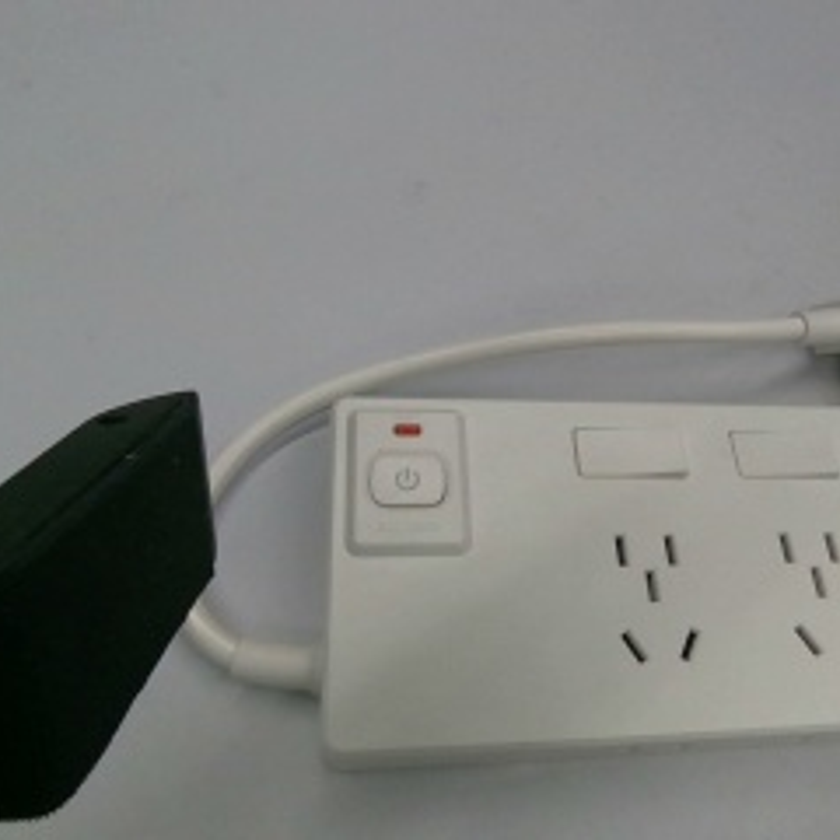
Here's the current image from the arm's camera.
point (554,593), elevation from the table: 2.5 cm
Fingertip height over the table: 10.0 cm
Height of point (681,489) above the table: 2.6 cm
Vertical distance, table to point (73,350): 0.0 cm
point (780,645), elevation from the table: 2.5 cm
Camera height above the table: 19.6 cm
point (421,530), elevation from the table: 2.7 cm
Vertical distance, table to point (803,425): 2.5 cm
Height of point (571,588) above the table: 2.5 cm
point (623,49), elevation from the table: 0.0 cm
